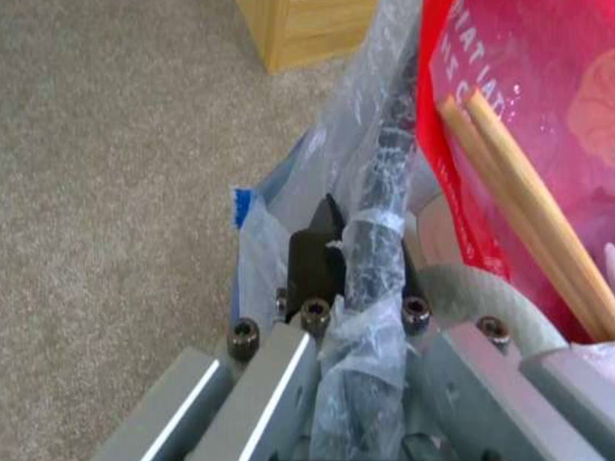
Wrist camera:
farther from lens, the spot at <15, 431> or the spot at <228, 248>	The spot at <228, 248>.
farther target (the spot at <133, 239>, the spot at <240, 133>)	The spot at <240, 133>.
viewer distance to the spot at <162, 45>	50.8 cm.
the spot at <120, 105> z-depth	45.4 cm.
